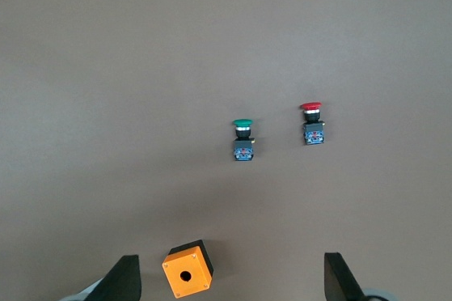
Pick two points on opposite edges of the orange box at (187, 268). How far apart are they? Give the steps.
True size ≈ 9.6 cm
Opposite edges: (180, 246), (196, 292)
Size in pixels = sqrt((196 - 180)^2 + (292 - 246)^2) = 49 px
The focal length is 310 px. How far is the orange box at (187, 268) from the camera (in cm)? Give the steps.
Distance from the camera = focal length * true size / size in pixels = 310 * 9.6 / 49 = 60.7 cm
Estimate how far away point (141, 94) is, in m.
0.621
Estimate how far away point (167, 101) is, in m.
0.622
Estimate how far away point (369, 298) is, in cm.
11.0
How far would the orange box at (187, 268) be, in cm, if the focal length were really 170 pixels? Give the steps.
Distance from the camera = focal length * true size / size in pixels = 170 * 9.6 / 49 = 33.3 cm
